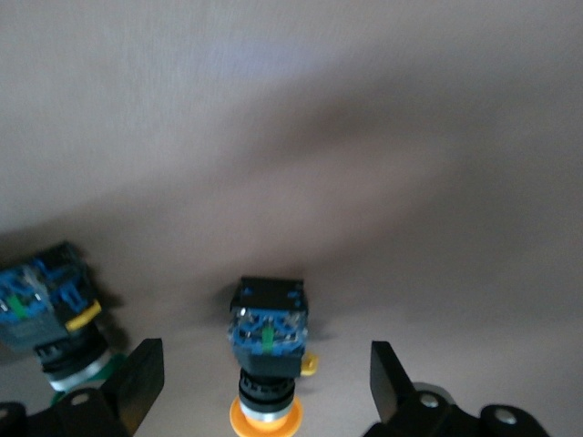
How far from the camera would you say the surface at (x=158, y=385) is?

14.6 centimetres

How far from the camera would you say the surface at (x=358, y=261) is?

17.1 centimetres

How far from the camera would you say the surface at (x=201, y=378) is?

19.9 centimetres

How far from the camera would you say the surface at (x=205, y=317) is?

18.5 centimetres

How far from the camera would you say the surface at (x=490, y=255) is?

16.7 centimetres

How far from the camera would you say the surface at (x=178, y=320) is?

18.6 centimetres

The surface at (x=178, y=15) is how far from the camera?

13.5 centimetres

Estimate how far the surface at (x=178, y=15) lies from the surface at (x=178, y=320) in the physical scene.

14.2 centimetres

